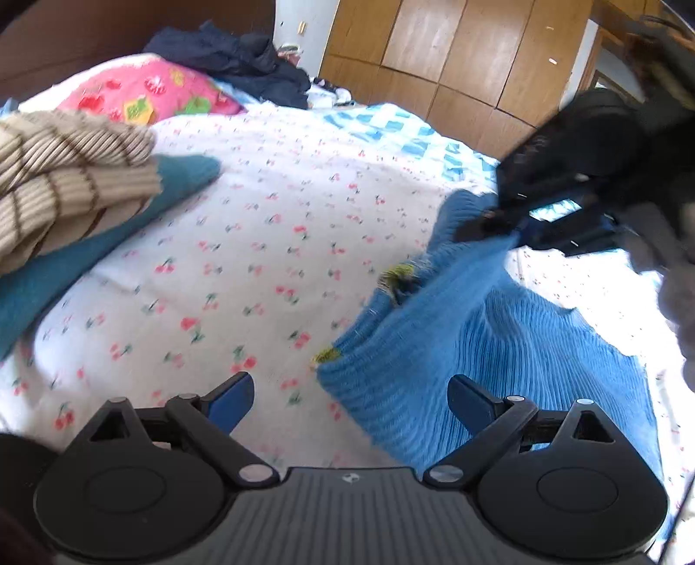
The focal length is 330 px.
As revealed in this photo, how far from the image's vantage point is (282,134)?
0.497 m

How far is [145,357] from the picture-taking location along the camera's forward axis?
14.0 centimetres

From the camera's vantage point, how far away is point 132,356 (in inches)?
5.35

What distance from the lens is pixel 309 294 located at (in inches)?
9.05

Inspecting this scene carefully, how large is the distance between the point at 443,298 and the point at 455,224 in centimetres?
6.2

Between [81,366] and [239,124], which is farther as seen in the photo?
[239,124]

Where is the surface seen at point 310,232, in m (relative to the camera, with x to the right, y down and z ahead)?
(-0.036, -0.062, 0.290)

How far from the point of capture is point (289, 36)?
4.485ft

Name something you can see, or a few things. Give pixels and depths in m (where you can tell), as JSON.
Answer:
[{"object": "blue knit sweater", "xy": [499, 347], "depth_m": 0.210}, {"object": "striped beige garment", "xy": [65, 174]}]

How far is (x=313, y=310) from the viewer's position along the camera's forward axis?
219 millimetres

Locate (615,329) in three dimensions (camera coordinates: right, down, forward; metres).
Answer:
(0.373, 0.040, 0.340)

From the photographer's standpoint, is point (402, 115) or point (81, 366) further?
point (402, 115)

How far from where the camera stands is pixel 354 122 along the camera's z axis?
761mm

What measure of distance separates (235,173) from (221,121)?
0.226 metres

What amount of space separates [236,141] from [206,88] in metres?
0.264

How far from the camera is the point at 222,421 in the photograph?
98mm

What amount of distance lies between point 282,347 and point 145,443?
0.417 feet

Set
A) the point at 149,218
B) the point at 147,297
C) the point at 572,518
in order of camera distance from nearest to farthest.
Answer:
the point at 572,518 < the point at 147,297 < the point at 149,218
